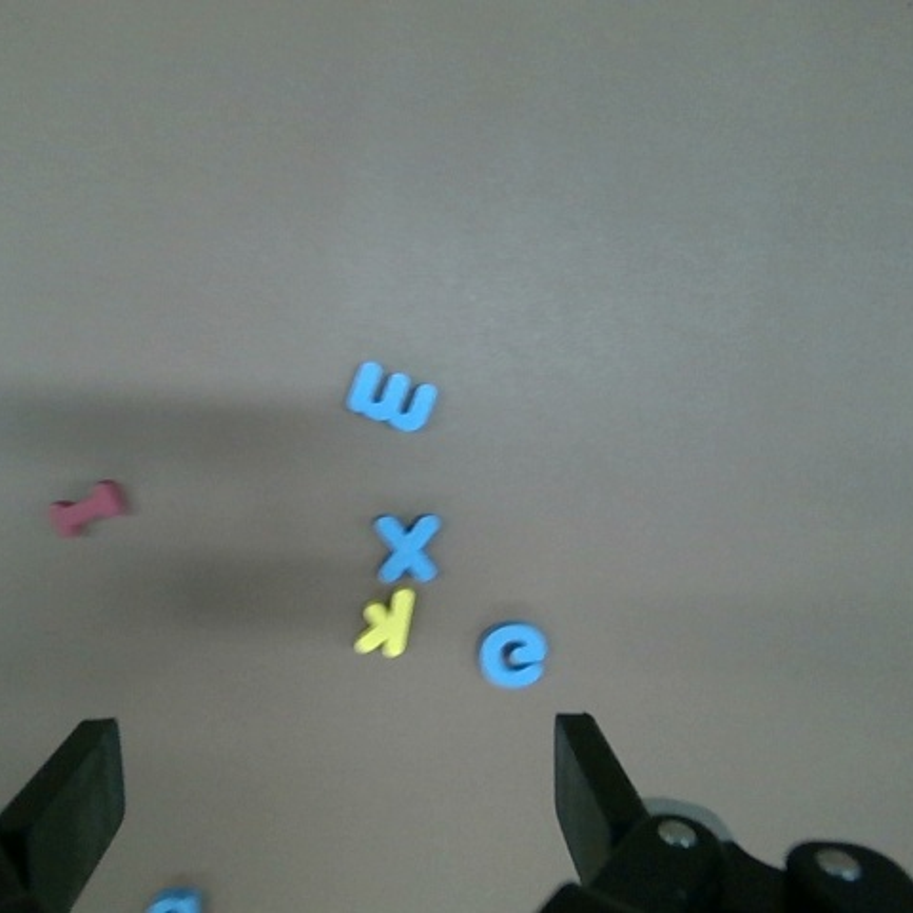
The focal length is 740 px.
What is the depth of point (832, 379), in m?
0.351
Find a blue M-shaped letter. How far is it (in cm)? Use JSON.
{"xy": [381, 407], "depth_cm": 33.9}
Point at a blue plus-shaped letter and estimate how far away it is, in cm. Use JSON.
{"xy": [407, 543], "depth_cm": 34.8}
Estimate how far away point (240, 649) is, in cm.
35.7
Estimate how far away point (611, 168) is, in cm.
33.4
